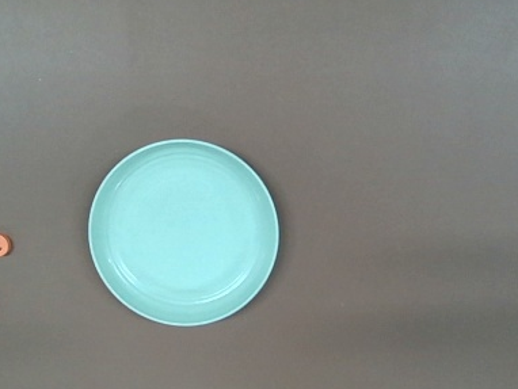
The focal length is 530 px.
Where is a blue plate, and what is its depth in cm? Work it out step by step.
Position in the image: (185, 228)
Endpoints: (88, 233), (278, 233)
Span in the image = 278 − 88 = 190 px
Real span ≈ 19.8 cm
Depth = focal length × real span ÷ span in the image = 530 × 19.8 ÷ 190 = 55.2 cm
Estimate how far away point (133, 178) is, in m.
0.547
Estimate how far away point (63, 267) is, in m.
0.582
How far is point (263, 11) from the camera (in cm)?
51.5
